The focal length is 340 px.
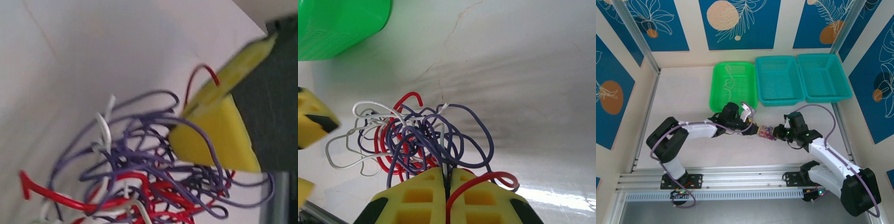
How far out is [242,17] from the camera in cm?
50.4

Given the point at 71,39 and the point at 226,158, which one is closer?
the point at 226,158

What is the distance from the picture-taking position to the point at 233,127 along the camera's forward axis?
0.143 metres

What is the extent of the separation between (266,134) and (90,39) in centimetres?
17.9

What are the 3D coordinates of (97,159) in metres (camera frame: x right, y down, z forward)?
(-0.034, 0.032, 0.225)

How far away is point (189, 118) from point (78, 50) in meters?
0.136

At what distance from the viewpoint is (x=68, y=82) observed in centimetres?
24.2

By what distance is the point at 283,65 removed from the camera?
140 mm

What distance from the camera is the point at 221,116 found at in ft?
0.475

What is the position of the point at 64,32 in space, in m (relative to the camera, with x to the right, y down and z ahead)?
(-0.066, -0.061, 0.264)

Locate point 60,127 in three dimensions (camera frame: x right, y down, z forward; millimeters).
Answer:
(-58, 10, 218)

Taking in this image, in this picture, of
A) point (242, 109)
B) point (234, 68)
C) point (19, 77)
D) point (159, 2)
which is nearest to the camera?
point (242, 109)

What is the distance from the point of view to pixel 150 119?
0.527 feet

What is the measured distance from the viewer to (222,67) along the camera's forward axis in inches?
7.50

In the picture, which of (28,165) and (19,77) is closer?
(28,165)

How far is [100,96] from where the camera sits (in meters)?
0.255

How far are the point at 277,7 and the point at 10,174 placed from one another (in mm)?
518

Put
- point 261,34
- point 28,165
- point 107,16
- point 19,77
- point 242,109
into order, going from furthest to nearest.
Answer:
point 261,34, point 107,16, point 19,77, point 28,165, point 242,109

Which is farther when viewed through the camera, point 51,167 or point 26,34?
point 26,34

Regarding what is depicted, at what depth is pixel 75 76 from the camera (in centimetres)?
24.9

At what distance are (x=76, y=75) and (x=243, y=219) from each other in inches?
7.15

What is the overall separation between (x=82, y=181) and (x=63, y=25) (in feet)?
0.435
